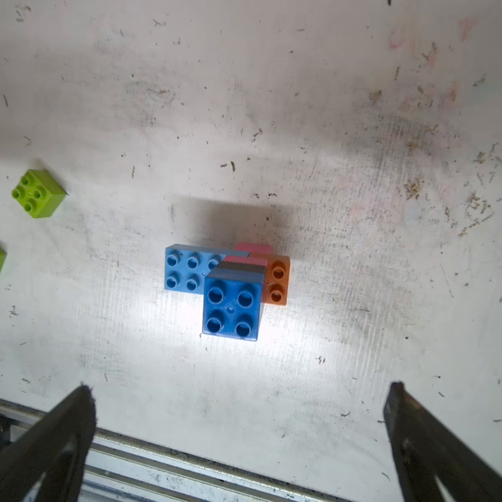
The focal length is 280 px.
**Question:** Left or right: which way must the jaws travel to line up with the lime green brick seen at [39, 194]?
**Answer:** Horizontally, the lime green brick seen at [39, 194] is offset from the gripper to the left.

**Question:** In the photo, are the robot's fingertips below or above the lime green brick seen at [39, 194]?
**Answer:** In the photo, the robot's fingertips are below the lime green brick seen at [39, 194].

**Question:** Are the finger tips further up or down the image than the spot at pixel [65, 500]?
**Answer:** In the image, the finger tips appear further up.

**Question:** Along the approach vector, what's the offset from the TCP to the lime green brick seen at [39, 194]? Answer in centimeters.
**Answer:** The fingertips would draw level with the lime green brick seen at [39, 194] after a forward move of 19.4 cm.

